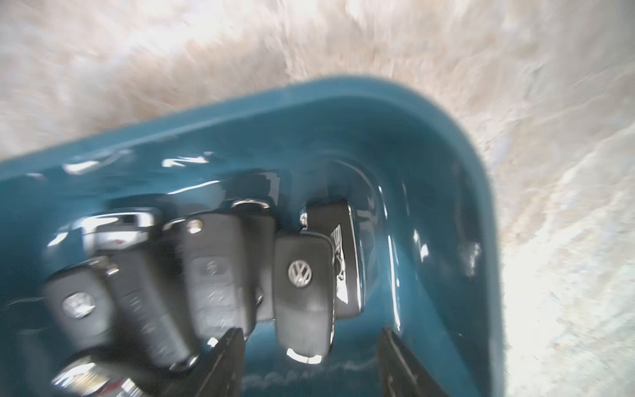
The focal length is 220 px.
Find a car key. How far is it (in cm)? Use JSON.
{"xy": [303, 292], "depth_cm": 11.6}
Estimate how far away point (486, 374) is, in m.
0.08
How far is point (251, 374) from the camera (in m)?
0.16
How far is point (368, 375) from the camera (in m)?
0.15
